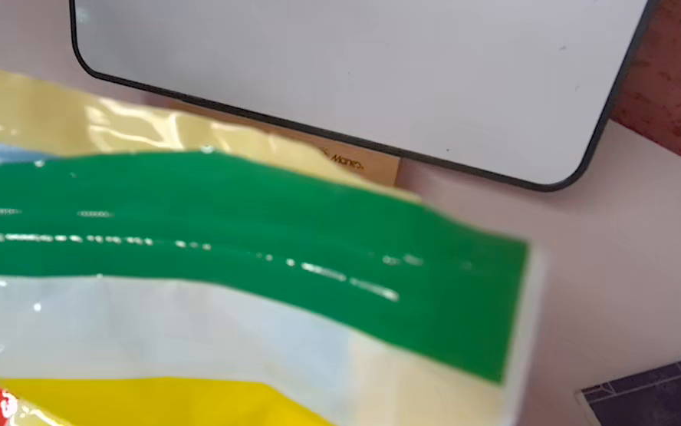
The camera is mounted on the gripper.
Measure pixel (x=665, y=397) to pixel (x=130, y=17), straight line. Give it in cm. My estimate is 45.9 cm.
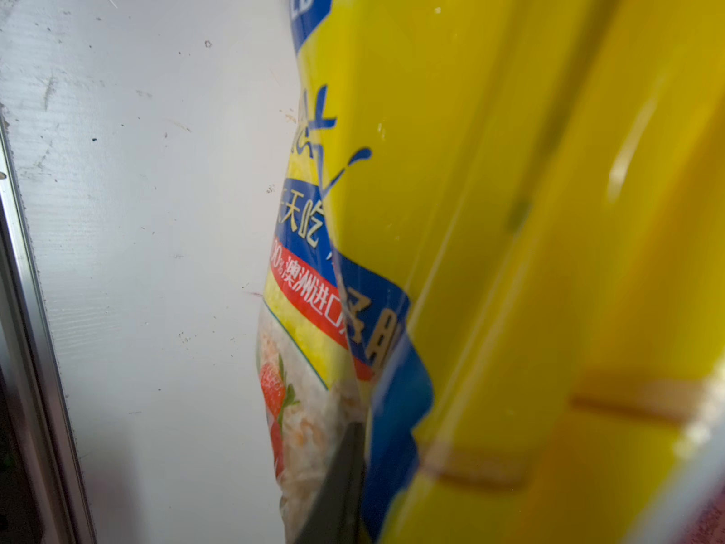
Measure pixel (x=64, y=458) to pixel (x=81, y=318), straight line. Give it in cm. My estimate is 12.4 cm.
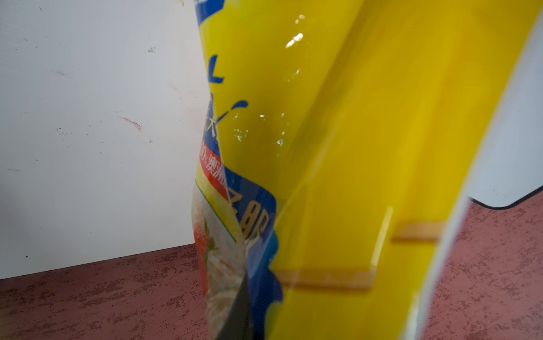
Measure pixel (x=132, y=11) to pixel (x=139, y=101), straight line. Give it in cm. My estimate is 9.5 cm.
